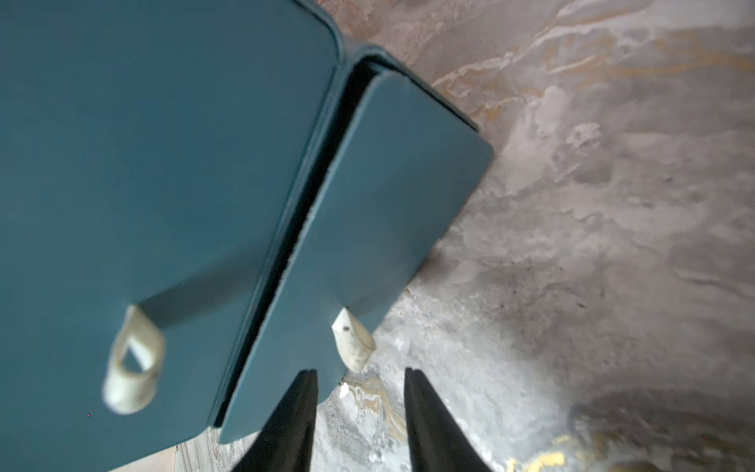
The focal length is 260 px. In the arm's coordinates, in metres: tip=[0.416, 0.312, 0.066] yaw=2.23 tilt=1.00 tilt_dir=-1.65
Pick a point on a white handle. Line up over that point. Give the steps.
White handle: at (129, 387)
Where the gripper would land: (442, 355)
Offset right in the picture: about -0.015 m
Offset up in the picture: about 0.010 m (as if seen from straight overhead; perspective puts the point's pixel below the landing spot)
Picture right, in the arm's axes = (cos(yaw), sin(yaw)) = (cos(2.23), sin(2.23)) = (-0.612, 0.790)
Picture up, in the arm's axes = (-sin(yaw), cos(yaw)) = (-0.790, -0.612)
Move = offset right * picture right + offset up * picture up = -0.015 * (-0.612, 0.790) + 0.010 * (-0.790, -0.612) = (0.001, -0.018) m
Goal = tip + move = (0.416, 0.312) + (0.001, -0.018) = (0.417, 0.294) m
Distance to move = sqrt(0.001^2 + (-0.018)^2) = 0.018 m
Already lined up (within 0.02 m)? 0.018 < 0.02, so yes
